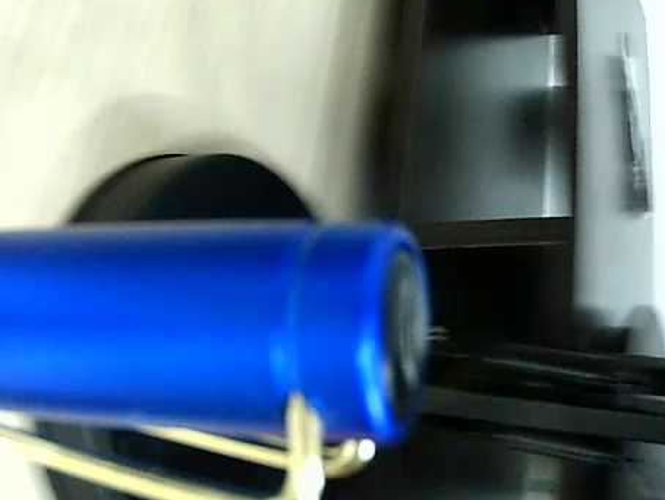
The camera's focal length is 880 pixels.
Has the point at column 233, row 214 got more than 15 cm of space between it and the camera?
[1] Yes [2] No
1
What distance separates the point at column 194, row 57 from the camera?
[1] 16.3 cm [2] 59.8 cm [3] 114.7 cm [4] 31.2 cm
4
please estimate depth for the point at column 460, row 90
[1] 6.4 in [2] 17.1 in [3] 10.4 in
2
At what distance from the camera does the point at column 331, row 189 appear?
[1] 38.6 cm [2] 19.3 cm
1
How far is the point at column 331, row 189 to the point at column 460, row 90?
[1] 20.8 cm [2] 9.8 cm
2
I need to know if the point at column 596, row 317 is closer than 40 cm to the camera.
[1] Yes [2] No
1
